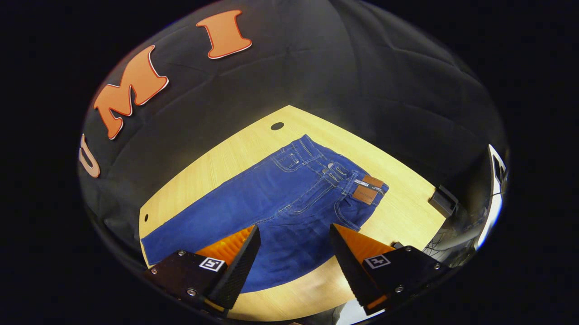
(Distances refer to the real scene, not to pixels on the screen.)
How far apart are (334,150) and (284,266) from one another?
13.27 inches

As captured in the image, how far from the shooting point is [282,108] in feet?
2.152

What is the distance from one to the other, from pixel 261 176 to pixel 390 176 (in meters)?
0.323

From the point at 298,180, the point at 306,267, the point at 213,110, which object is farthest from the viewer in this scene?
the point at 213,110

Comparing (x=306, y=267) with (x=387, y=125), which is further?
(x=387, y=125)

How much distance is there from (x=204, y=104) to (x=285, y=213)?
49.9 cm

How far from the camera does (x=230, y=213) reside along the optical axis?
12.47 inches

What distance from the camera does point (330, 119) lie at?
74.7 cm

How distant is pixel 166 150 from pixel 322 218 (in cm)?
62.5

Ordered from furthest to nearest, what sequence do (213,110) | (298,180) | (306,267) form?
1. (213,110)
2. (298,180)
3. (306,267)

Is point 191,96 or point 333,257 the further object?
point 191,96

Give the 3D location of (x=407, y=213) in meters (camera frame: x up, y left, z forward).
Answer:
(-0.112, -0.243, 0.213)

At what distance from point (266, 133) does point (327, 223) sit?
0.419 meters

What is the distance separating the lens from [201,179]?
448 mm

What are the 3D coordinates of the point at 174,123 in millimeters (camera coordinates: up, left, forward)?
(182, 431, 390)

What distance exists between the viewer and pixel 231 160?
1.540ft

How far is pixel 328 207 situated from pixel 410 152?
76.8 cm

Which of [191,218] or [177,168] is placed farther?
[177,168]

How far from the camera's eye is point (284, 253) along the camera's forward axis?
0.737 feet

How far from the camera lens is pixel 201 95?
386 millimetres

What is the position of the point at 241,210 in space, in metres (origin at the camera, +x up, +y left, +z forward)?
(-0.119, 0.115, 0.314)

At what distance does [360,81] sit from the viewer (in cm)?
51.6

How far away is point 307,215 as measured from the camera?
0.869 ft
